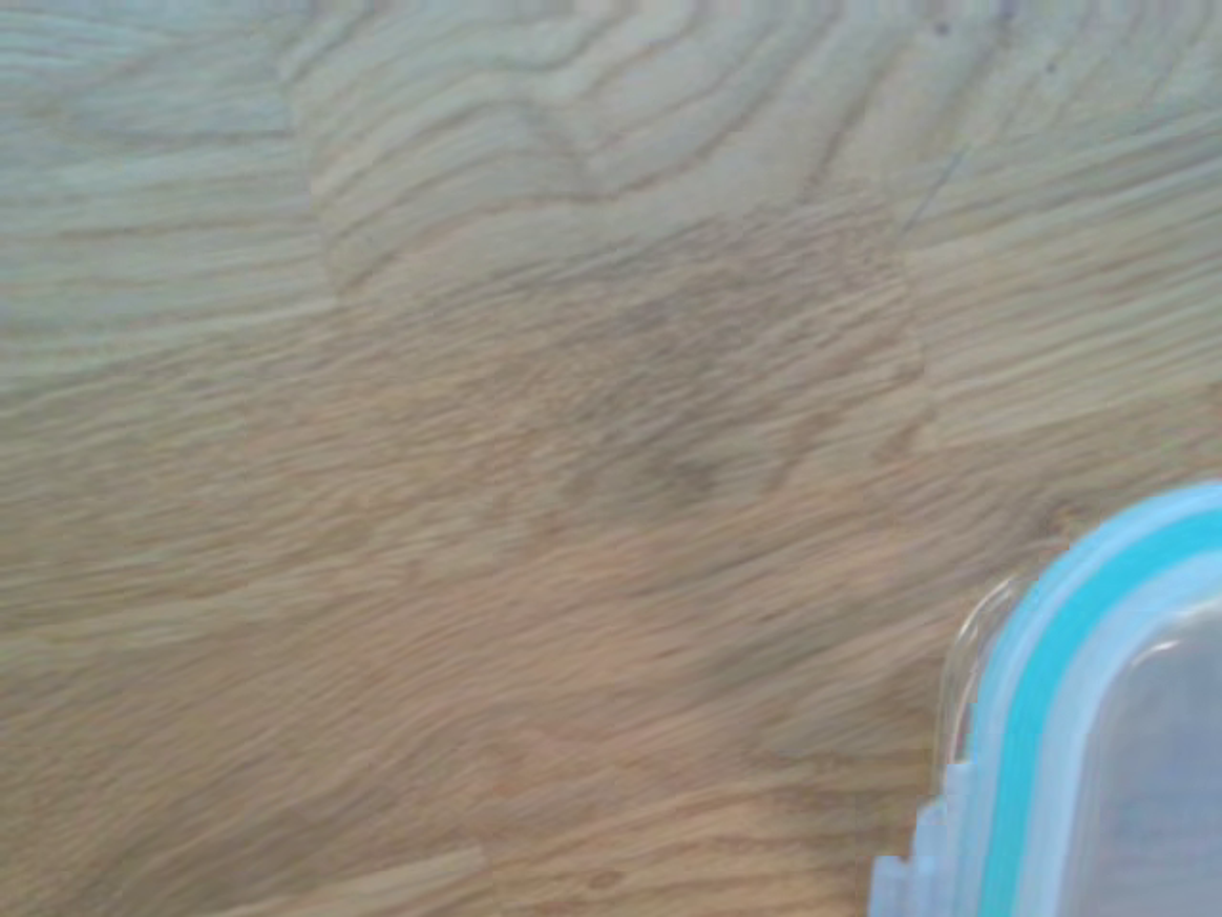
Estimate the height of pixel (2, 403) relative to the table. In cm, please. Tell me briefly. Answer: Its height is 0.0 cm.
